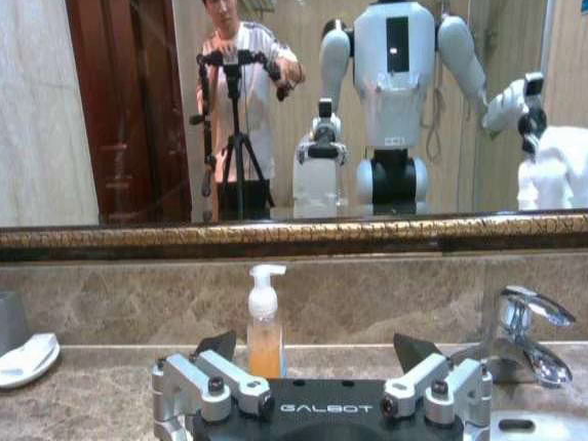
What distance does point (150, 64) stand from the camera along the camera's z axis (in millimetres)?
1869

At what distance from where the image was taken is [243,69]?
1.598 m

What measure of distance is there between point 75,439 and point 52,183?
80.9cm

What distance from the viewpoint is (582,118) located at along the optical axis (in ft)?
5.693

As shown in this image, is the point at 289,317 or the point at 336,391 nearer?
the point at 336,391

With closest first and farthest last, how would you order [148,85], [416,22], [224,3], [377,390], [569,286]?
[377,390], [569,286], [416,22], [224,3], [148,85]

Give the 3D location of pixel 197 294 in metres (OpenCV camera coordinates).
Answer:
(-0.173, 0.100, 0.599)

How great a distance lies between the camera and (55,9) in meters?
1.087

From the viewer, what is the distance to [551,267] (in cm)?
53.4

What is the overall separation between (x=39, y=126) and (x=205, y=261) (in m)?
0.787

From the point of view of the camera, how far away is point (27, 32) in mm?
984

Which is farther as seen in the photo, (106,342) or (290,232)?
(106,342)

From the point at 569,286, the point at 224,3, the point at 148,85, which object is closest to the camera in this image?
the point at 569,286

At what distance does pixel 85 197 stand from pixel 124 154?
0.821m

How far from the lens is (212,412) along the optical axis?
11.2 centimetres

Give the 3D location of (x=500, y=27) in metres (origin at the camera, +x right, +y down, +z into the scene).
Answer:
(1.541, -1.083, 2.464)

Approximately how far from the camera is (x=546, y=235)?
1.721 ft

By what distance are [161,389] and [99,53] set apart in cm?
212.4

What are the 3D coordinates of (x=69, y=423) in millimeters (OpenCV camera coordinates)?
(-328, 222, 482)

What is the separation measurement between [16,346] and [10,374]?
0.086 metres

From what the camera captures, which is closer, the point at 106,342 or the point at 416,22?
the point at 106,342

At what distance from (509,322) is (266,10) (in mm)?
2372

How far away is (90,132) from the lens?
1.193m
